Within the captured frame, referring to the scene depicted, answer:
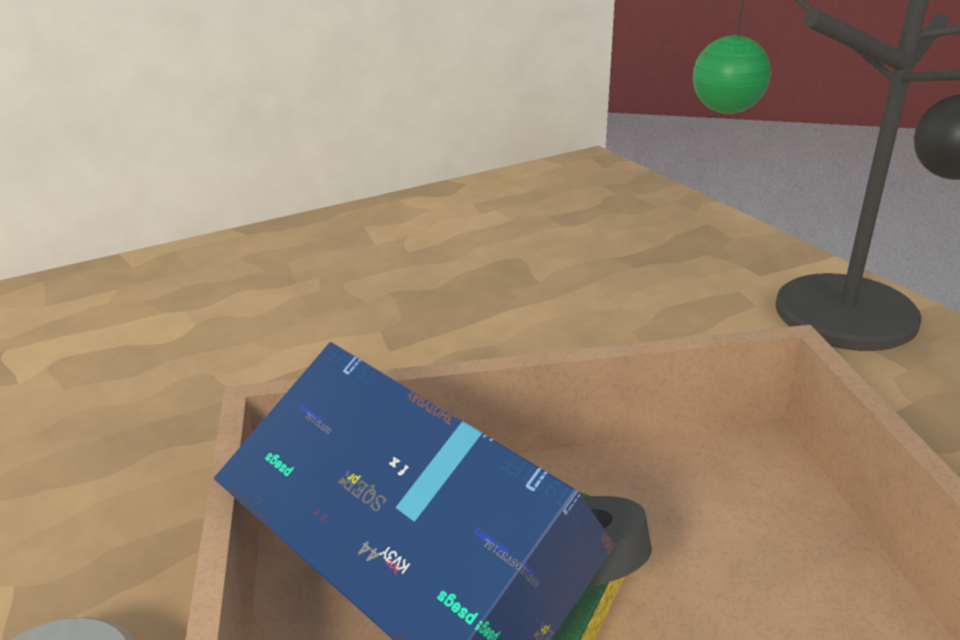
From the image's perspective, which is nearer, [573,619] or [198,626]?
[198,626]

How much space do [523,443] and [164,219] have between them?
1.672 ft

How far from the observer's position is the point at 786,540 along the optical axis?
52.1 cm

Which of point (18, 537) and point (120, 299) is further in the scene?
point (120, 299)

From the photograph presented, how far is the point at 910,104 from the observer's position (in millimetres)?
3220

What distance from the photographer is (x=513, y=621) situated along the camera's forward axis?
36.5cm

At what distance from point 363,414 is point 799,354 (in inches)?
12.68

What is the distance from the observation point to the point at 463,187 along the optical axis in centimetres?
102.9

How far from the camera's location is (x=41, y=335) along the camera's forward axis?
74.9 cm

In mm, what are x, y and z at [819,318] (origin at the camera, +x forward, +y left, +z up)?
(725, -288, 1)

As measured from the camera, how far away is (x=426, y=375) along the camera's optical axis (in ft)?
1.814

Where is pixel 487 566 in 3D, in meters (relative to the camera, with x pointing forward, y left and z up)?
(0.359, -0.003, -0.103)

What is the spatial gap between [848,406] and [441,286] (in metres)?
0.396

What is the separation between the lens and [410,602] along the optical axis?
1.190 feet

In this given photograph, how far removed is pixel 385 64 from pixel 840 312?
21.31 inches

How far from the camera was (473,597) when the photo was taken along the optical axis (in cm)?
35.3

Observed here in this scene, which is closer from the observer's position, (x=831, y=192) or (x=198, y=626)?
(x=198, y=626)
